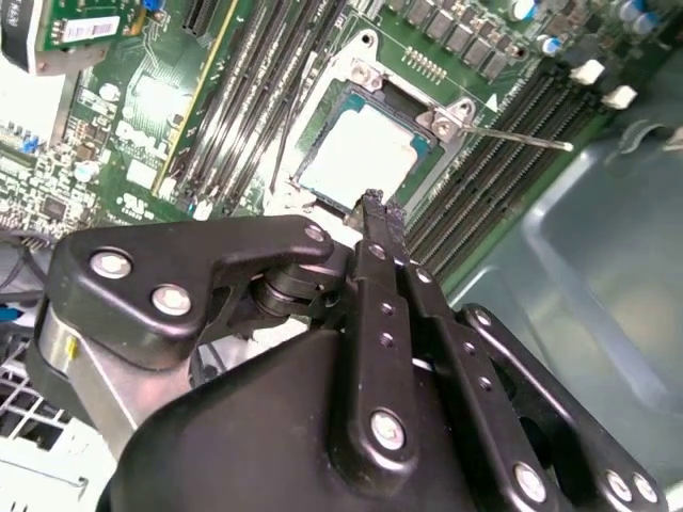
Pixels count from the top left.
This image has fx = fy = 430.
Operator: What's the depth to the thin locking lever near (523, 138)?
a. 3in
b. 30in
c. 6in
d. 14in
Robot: c
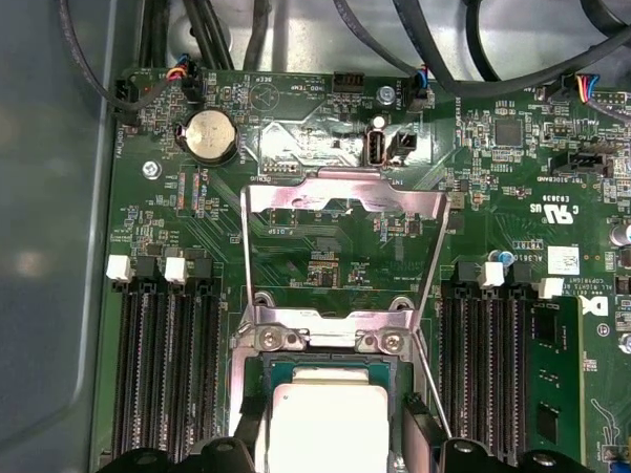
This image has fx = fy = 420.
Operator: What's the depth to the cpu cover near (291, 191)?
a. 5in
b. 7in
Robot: a
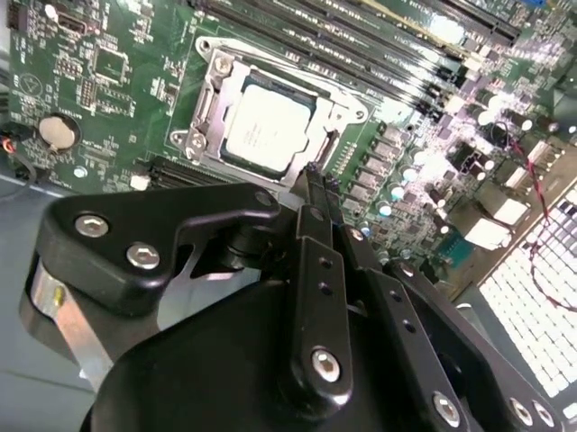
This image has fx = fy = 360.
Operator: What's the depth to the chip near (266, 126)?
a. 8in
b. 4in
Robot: a
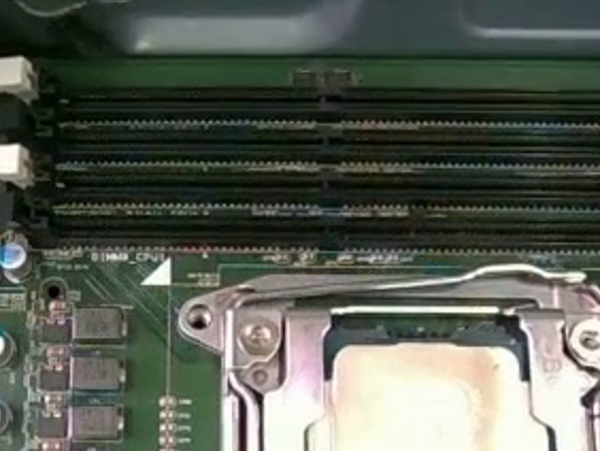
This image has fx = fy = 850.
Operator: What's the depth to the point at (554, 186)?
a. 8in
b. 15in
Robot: a
